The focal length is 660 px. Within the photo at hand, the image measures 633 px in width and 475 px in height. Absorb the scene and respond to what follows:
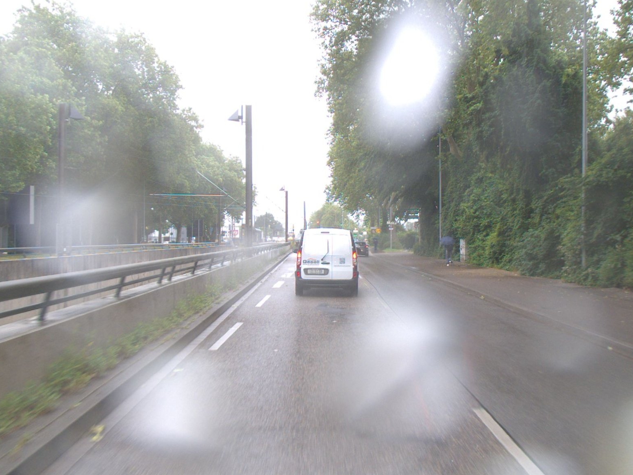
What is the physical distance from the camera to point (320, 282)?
1699cm

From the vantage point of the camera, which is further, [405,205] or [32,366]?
[405,205]

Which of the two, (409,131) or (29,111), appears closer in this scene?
(29,111)

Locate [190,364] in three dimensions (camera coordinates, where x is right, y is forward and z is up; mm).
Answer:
(-1525, 8002, -1470)

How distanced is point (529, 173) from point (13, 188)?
1402 inches

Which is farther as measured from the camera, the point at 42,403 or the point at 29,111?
the point at 29,111

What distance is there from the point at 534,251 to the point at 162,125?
171 feet

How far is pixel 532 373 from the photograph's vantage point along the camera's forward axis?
7729mm

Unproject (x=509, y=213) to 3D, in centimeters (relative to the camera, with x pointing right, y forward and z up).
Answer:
(952, 3217, 111)

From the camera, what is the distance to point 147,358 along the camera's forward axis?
24.8 ft

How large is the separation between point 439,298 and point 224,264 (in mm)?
6066

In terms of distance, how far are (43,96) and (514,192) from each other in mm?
42061

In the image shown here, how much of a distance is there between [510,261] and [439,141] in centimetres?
2196

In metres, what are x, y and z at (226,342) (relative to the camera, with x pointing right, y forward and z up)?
(-1.33, 9.73, -1.47)

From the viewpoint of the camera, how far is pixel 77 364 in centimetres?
618

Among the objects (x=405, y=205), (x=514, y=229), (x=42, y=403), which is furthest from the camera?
(x=405, y=205)

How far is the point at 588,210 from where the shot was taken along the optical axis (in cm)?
2142

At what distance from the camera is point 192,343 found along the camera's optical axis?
31.6ft

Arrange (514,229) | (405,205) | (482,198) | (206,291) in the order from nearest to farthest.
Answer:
(206,291)
(514,229)
(482,198)
(405,205)

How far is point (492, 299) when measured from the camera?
1770 cm

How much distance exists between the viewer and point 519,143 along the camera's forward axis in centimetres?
2790

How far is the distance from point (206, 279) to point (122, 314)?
665 cm

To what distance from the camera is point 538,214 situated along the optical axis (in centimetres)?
2699
